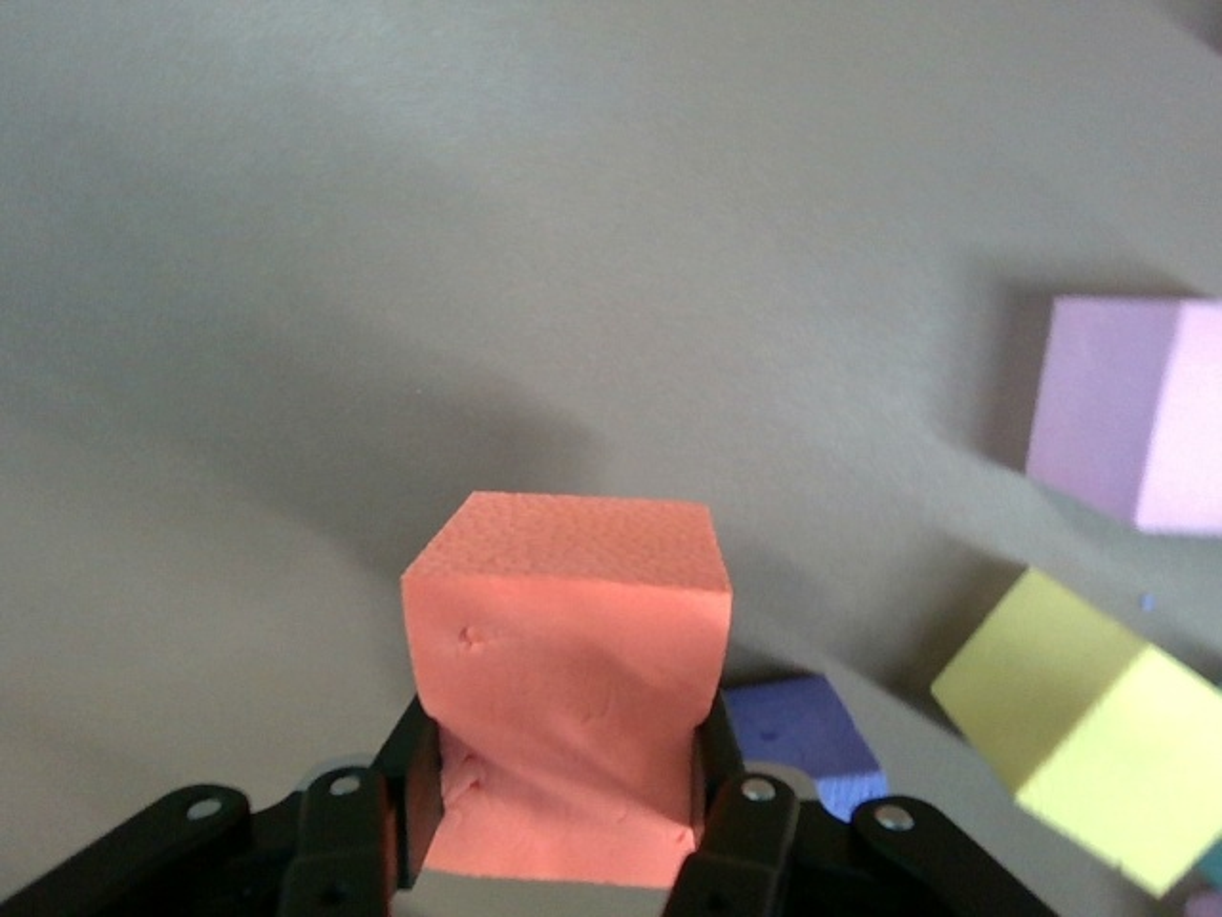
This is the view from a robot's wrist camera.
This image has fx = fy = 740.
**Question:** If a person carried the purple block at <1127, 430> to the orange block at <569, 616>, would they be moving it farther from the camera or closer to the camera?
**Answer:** closer

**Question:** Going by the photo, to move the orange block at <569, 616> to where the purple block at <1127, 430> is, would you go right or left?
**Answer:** right

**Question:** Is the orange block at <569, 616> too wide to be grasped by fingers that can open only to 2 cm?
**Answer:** yes

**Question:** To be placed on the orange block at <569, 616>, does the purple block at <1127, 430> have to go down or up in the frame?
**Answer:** down

